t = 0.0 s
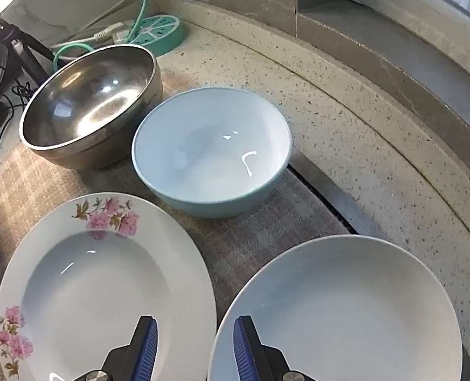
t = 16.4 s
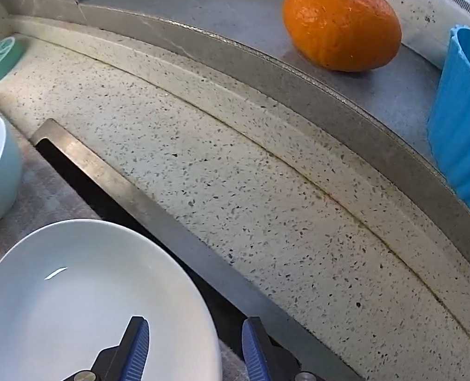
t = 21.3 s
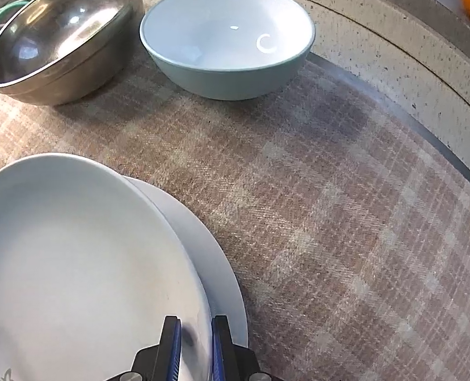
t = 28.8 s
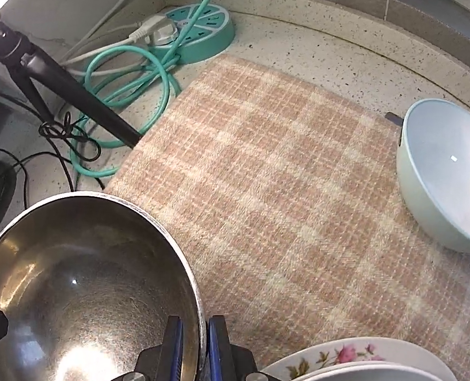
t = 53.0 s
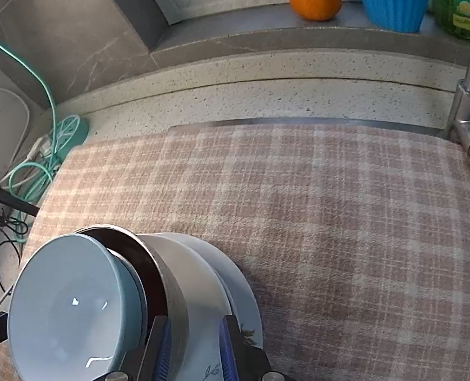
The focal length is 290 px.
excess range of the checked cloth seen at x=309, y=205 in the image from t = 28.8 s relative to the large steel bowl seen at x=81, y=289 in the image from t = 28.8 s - 62 millimeters
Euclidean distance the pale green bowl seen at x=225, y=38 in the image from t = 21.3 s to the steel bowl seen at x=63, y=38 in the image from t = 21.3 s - 147 millimeters
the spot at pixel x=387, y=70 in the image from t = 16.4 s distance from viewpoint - 175 millimeters
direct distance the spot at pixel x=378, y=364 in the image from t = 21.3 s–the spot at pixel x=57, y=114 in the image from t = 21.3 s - 319 millimeters
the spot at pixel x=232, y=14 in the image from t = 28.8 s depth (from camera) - 378 millimeters
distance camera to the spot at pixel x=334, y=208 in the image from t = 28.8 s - 201 millimeters
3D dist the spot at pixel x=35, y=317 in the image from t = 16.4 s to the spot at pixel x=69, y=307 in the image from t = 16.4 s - 33 millimeters
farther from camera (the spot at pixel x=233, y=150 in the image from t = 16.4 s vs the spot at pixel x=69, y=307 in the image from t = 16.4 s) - the spot at pixel x=233, y=150 in the image from t = 16.4 s
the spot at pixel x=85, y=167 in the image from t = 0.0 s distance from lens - 236 millimeters
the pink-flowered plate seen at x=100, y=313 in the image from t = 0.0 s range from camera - 188 millimeters
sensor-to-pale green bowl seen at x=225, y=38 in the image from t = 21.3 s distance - 194 millimeters
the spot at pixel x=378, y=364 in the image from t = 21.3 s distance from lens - 147 millimeters
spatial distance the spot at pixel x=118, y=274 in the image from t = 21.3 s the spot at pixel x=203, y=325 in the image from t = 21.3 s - 54 millimeters
